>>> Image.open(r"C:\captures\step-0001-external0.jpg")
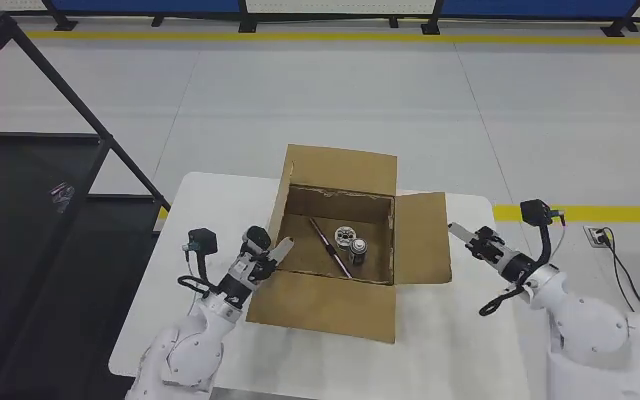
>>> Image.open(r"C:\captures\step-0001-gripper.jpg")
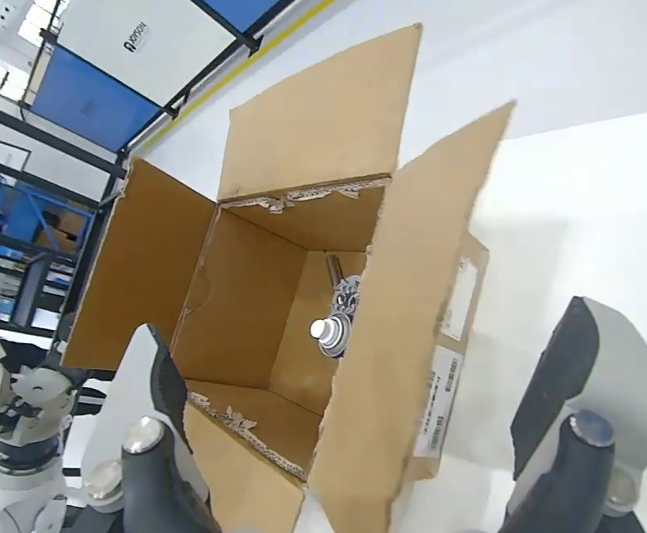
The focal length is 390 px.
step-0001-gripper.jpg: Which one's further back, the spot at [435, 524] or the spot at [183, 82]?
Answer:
The spot at [183, 82].
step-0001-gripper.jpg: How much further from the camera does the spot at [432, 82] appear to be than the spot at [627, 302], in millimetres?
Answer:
1181 millimeters.
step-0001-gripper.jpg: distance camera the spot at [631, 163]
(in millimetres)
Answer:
309 millimeters.
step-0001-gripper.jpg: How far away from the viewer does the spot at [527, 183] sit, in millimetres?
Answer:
380 millimeters.
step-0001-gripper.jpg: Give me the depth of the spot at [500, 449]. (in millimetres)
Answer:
318 millimeters.
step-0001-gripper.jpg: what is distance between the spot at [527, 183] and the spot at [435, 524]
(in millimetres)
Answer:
337 millimeters.
